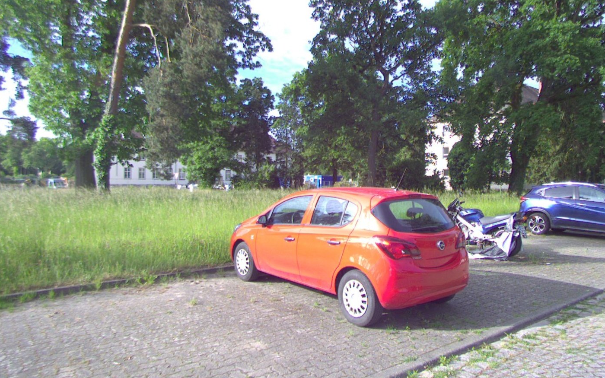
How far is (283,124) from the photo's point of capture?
174ft

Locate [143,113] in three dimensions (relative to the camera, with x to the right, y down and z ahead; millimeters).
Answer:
(-9237, -4203, 25089)

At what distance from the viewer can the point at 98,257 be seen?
22.4 feet

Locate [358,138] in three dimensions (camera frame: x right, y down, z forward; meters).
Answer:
(4.90, -4.18, 37.11)

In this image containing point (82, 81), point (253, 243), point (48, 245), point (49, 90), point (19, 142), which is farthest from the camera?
point (19, 142)

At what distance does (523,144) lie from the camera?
1168 inches

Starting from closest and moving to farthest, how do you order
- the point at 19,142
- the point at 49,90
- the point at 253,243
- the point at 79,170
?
1. the point at 253,243
2. the point at 49,90
3. the point at 79,170
4. the point at 19,142

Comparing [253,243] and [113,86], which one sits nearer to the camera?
[253,243]

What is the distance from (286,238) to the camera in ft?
19.1

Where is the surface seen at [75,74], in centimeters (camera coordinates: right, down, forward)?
(-1216, -592, 2327)

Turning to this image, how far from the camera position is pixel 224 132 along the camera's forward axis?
5211 cm

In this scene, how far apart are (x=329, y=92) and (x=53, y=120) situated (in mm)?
18686

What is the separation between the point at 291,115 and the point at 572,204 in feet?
136

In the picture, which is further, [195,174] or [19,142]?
[195,174]

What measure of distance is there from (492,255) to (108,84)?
917 inches

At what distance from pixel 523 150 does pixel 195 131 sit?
77.5 feet

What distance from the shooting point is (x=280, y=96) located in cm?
5288

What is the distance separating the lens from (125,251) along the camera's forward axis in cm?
723

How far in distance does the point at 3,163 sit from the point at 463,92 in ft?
121

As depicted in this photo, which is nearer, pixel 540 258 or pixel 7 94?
pixel 540 258

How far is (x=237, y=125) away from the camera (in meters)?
57.5

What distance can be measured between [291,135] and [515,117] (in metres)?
27.3

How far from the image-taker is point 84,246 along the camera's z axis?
7150 mm
